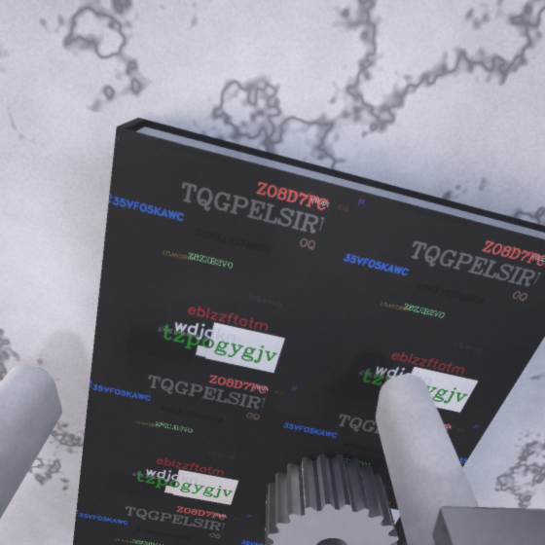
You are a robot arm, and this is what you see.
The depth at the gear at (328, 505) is 14.4 cm.
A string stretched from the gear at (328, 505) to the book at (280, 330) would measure 6.0 cm.
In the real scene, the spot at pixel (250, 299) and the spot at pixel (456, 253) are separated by 6.2 cm, point to point.
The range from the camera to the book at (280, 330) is 13.9 cm.
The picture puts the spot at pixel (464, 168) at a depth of 13.9 cm.
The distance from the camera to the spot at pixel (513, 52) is 12.5 cm.
